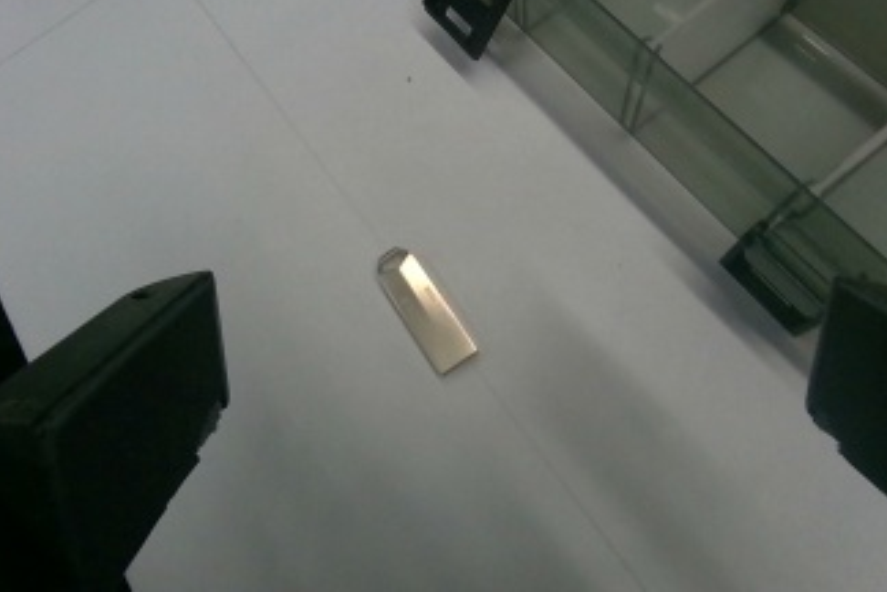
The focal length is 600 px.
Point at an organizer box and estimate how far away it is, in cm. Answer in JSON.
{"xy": [756, 100], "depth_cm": 17.4}
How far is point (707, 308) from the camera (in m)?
0.160
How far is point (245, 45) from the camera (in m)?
0.205
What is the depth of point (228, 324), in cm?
17.6
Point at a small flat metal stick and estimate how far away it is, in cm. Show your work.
Pixel: (428, 311)
Endpoints: (386, 252), (460, 364)
Span in pixels = √((460 - 386)² + (364 - 252)²) = 134 px
Physical span ≈ 4.0 cm
Depth = focal length · physical span / span in pixels = 600 · 4.0 / 134 = 17.9 cm
